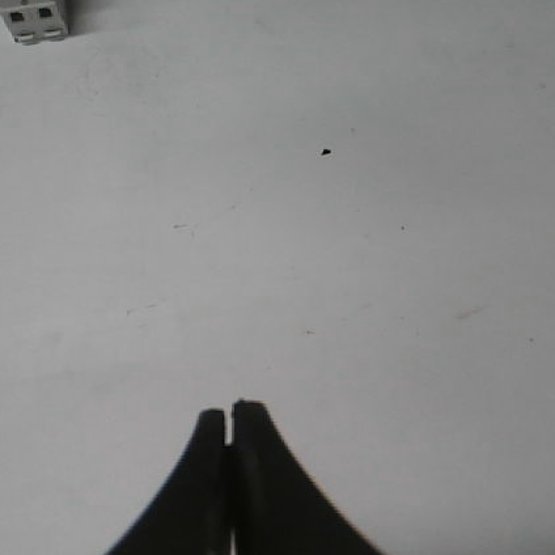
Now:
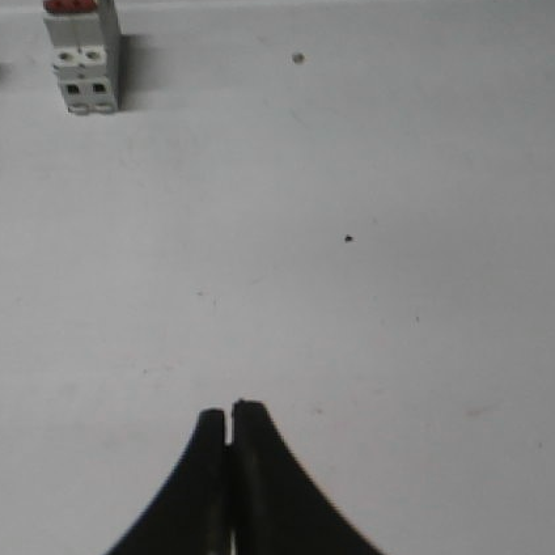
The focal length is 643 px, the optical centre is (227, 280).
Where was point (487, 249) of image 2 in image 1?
[470, 147]
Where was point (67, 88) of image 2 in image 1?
[10, 16]
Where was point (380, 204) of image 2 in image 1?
[355, 111]
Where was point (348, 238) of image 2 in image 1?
[326, 151]
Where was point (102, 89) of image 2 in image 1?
[49, 14]
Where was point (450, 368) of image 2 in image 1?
[438, 276]
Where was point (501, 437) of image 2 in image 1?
[493, 340]
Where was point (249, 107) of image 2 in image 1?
[208, 18]
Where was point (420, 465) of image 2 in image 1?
[413, 376]
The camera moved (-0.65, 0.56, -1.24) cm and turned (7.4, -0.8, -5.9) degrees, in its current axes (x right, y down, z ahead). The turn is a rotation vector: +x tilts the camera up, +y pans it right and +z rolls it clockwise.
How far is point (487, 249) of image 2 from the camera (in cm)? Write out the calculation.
In image 1: (470, 147)
Lens distortion: small
Without the rotation = (470, 147) rotated by (-7.4, 0.8, 5.9) degrees = (484, 257)
Shift in y = 257 - 249 = 8 px, too small to triangulate
Estimated depth ≈ 39.0 cm
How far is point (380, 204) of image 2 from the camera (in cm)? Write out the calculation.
In image 1: (355, 111)
Lens distortion: small
Without the rotation = (355, 111) rotated by (-7.4, 0.8, 5.9) degrees = (373, 211)
Shift in x = 373 - 380 = -7 px, too small to triangulate
Estimated depth ≈ 41.0 cm
